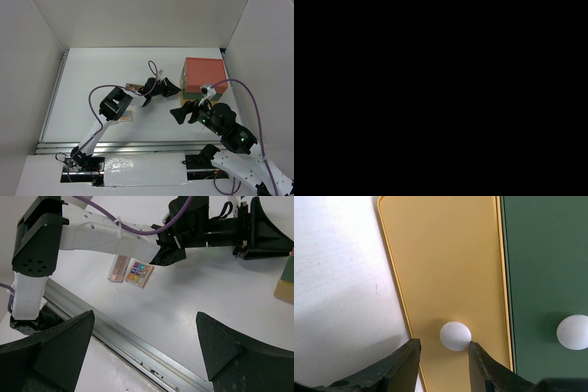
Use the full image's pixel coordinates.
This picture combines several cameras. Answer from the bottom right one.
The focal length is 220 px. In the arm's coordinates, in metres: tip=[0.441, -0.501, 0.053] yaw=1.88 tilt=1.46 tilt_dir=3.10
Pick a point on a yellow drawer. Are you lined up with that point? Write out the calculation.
Yellow drawer: pixel (446, 263)
Spot straight below the gripper: (442, 345)
Offset right in the image ≈ -0.032 m
Offset up in the image ≈ 0.042 m
Image right, in the arm's axes = (cos(yaw), sin(yaw)) = (cos(1.88), sin(1.88)) = (-0.304, 0.953)
Image up, in the arm's axes = (-sin(yaw), cos(yaw)) = (-0.953, -0.304)
Move = offset right × image right + offset up × image up = -0.032 × (-0.304, 0.953) + 0.042 × (-0.953, -0.304) = (-0.030, -0.043) m
New position = tip + move = (0.441, -0.501) + (-0.030, -0.043) = (0.411, -0.544) m
Distance to move = √((-0.030)² + (-0.043)²) = 0.052 m
Lined up (within 0.02 m)? 0.052 ≥ 0.02, so no
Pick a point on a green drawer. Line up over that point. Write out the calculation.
Green drawer: pixel (562, 253)
Spot straight below the gripper: (442, 345)
Offset right in the image ≈ -0.033 m, ignoring height (the point only appears right of the landing spot because of the viewpoint)
Offset up in the image ≈ 0.036 m
Image right, in the arm's axes = (cos(yaw), sin(yaw)) = (cos(1.88), sin(1.88)) = (-0.304, 0.953)
Image up, in the arm's axes = (-sin(yaw), cos(yaw)) = (-0.953, -0.304)
Move = offset right × image right + offset up × image up = -0.033 × (-0.304, 0.953) + 0.036 × (-0.953, -0.304) = (-0.024, -0.042) m
New position = tip + move = (0.441, -0.501) + (-0.024, -0.042) = (0.417, -0.543) m
Distance to move = √((-0.024)² + (-0.042)²) = 0.048 m
Lined up before the move (within 0.02 m)? 0.048 ≥ 0.02, so no
